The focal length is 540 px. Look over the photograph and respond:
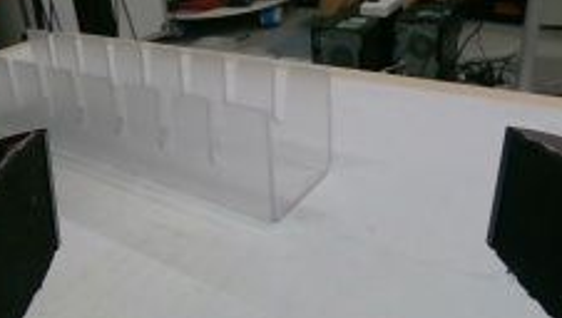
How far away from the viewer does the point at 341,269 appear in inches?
10.34

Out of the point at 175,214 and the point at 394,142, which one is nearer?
the point at 175,214

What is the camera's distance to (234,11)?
9.400 ft

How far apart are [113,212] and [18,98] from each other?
147 millimetres

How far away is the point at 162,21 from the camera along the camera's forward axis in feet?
8.987

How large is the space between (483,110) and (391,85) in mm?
79

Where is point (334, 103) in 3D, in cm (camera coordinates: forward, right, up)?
(43.4, 4.1, 4.4)

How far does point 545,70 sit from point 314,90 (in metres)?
2.086

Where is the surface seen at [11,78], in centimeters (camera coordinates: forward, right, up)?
(37.7, -20.0, 6.0)

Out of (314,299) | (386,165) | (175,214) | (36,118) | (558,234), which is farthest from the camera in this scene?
(36,118)

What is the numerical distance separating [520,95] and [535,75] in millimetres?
1799

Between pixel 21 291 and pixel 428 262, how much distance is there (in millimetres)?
213

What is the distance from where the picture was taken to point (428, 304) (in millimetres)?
241

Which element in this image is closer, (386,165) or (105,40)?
(386,165)

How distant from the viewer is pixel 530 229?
98 mm

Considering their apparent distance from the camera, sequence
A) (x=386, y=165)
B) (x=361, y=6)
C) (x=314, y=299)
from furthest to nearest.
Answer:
1. (x=361, y=6)
2. (x=386, y=165)
3. (x=314, y=299)

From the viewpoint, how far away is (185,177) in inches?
12.62

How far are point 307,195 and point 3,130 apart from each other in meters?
0.268

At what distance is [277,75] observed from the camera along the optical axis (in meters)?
0.335

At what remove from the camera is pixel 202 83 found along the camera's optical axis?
36.8 centimetres

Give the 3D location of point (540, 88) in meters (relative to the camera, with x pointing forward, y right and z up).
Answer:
(2.012, 0.905, 0.253)

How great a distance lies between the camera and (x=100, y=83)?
0.325m

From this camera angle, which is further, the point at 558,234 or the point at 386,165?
the point at 386,165
